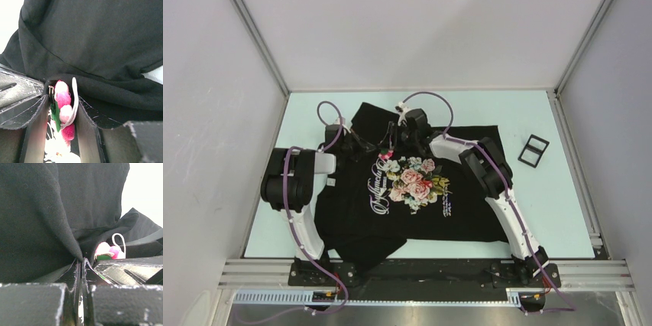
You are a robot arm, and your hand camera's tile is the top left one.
**Question:** Say whether the brooch at x=62, y=108 is less than 2 inches from the pincer tips.
**Answer:** Yes.

